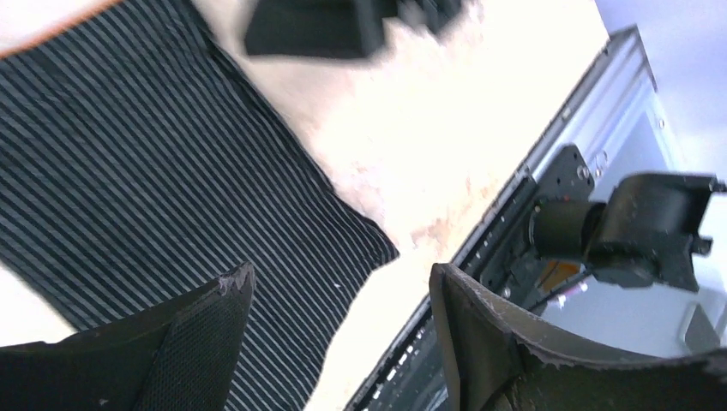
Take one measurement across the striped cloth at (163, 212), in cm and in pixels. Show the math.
True span ≈ 26.3 cm
Edges: (27, 49), (311, 389)
Span in the image = √((311 - 27)² + (389 - 49)²) = 443 px
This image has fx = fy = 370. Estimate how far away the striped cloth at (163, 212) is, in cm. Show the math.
Distance from the camera = focal length · true span / span in the image = 370 · 26.3 / 443 = 22.0 cm
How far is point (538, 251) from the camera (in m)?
0.372
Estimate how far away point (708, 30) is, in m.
0.417
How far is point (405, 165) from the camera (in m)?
0.312
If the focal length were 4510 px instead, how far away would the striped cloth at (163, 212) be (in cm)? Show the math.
Distance from the camera = focal length · true span / span in the image = 4510 · 26.3 / 443 = 267.7 cm
